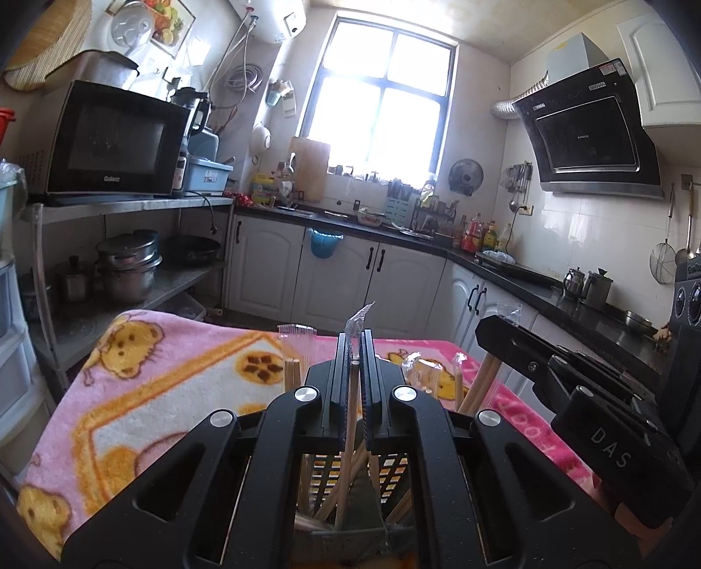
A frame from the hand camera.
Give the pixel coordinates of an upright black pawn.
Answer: Not in the image
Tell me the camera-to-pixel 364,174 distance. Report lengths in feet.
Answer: Roughly 6.4 ft
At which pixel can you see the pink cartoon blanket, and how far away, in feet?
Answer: 175,377, 1.1 ft
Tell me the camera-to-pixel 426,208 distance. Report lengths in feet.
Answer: Roughly 6.2 ft
